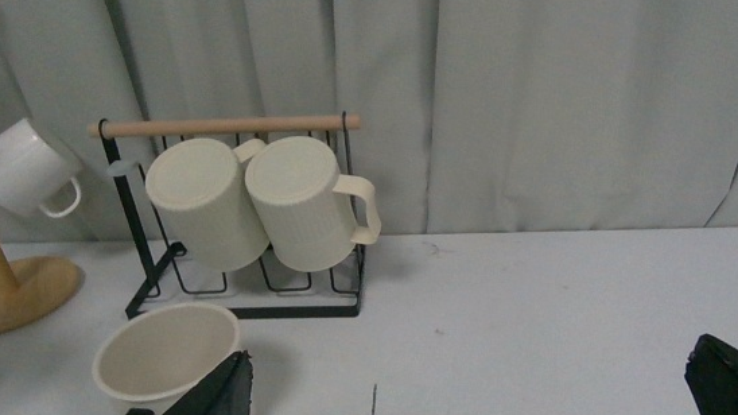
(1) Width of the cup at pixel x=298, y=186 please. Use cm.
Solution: ~8.7 centimetres
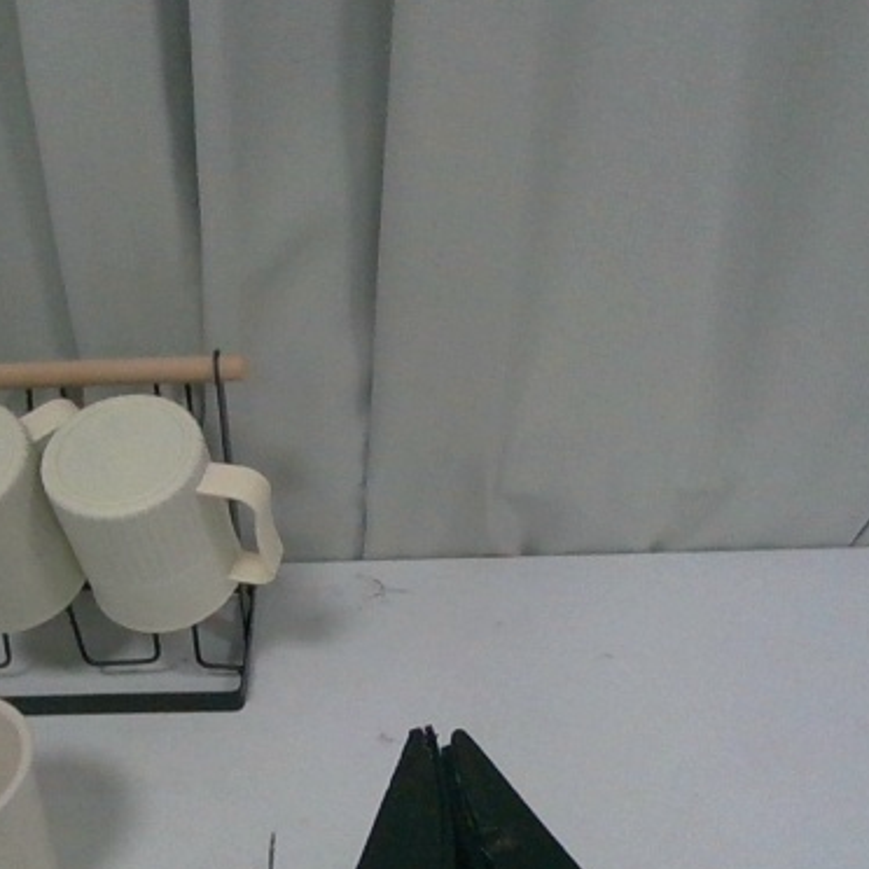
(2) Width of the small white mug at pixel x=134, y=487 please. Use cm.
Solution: ~8.6 centimetres
